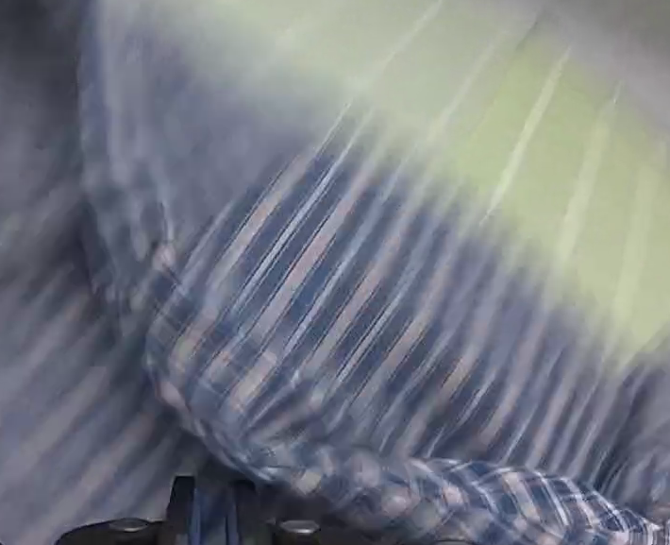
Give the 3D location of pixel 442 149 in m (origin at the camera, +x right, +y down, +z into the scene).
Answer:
(0.047, -0.053, 0.299)

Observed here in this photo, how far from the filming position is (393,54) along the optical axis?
323 mm

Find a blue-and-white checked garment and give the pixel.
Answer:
(310,303)

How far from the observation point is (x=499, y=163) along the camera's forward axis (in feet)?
1.020

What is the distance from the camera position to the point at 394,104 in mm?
303

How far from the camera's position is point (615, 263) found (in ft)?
1.019

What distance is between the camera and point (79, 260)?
19.7cm

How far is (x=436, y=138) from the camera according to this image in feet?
0.989

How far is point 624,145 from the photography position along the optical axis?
1.217 feet

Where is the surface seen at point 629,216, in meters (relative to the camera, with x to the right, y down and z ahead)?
(0.152, -0.030, 0.336)

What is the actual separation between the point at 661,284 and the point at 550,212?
0.234 ft

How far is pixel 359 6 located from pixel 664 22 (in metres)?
0.196

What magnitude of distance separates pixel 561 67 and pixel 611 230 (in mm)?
118

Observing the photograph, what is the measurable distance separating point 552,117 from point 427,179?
0.378 ft

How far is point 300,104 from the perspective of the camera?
276 mm
